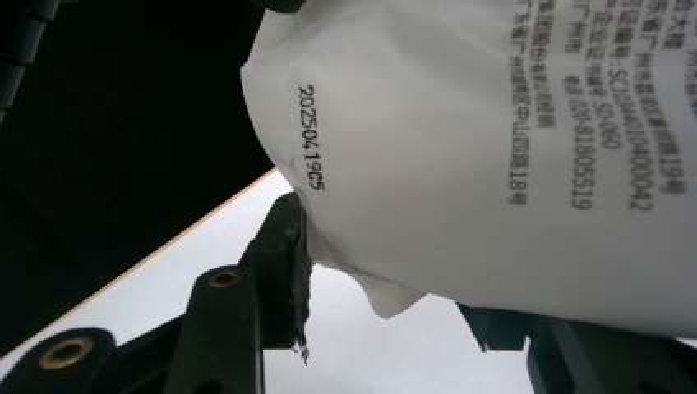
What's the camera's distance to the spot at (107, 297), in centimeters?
34.6 centimeters
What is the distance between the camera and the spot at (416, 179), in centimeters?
6.5 centimeters
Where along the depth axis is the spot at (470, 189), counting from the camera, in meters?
0.061 meters
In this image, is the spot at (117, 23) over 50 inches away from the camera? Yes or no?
no
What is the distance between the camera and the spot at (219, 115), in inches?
42.5 inches
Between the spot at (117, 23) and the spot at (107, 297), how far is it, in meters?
0.801 meters
